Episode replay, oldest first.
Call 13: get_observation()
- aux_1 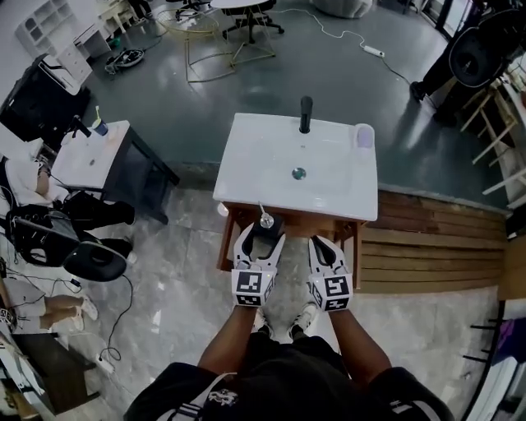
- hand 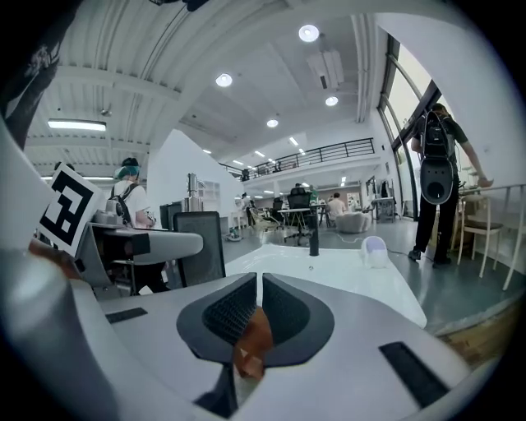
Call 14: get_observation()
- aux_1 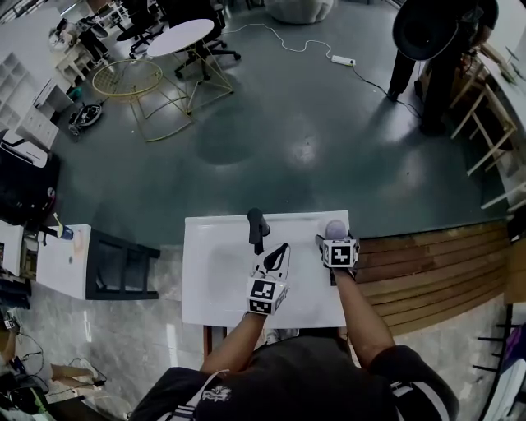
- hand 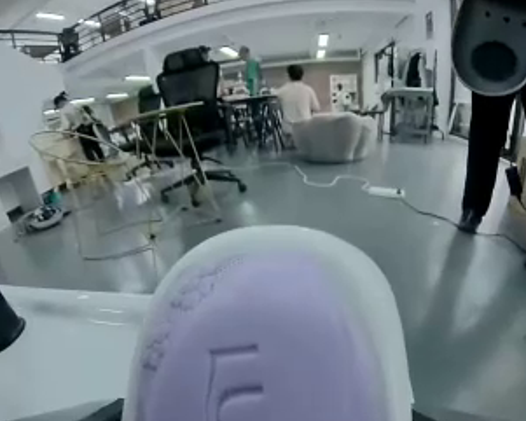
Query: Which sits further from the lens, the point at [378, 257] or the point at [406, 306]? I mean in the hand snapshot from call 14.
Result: the point at [378, 257]
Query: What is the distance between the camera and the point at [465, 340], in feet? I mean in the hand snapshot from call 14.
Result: 2.0 ft
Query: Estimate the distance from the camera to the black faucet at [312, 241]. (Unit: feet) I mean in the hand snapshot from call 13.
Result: 1.7 ft
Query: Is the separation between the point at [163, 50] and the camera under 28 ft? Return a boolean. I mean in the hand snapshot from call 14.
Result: true
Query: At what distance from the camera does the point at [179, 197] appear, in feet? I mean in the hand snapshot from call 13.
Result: 10.3 ft
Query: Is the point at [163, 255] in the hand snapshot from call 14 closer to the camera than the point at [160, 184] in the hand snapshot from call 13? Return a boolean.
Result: true
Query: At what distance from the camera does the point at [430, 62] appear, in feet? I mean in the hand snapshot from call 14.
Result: 12.4 ft
